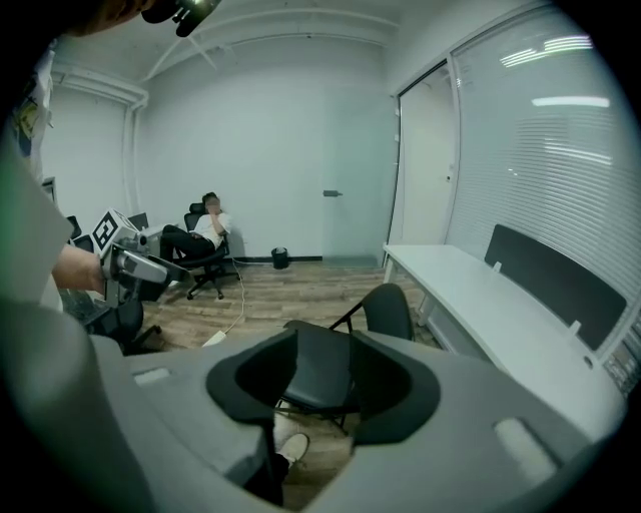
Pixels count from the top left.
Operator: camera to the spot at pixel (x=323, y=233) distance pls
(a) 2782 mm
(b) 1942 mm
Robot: (b) 1942 mm
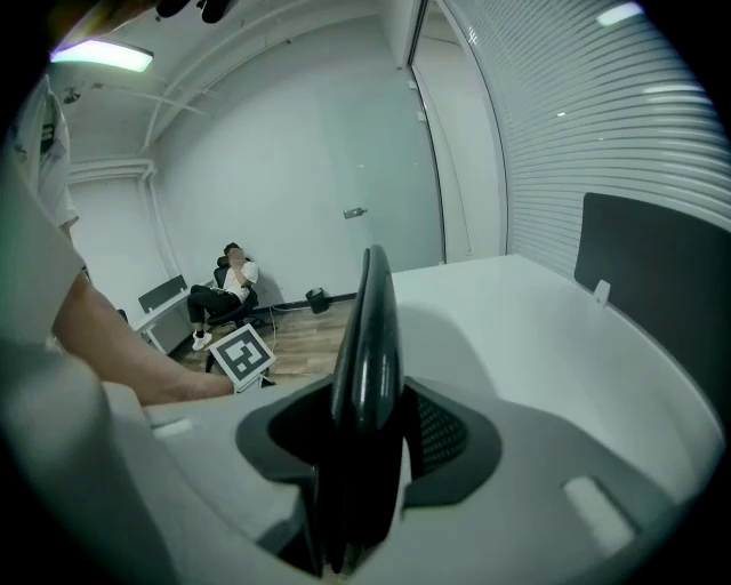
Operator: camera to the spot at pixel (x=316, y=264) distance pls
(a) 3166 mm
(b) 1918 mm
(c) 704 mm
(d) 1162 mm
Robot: (b) 1918 mm
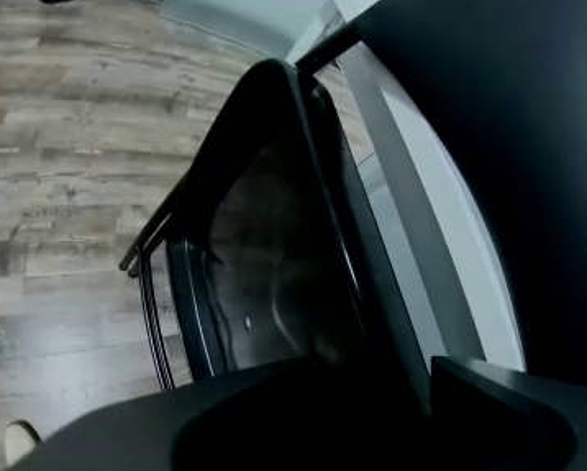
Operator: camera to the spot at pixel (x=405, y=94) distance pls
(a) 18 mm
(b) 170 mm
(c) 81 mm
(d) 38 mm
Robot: (b) 170 mm
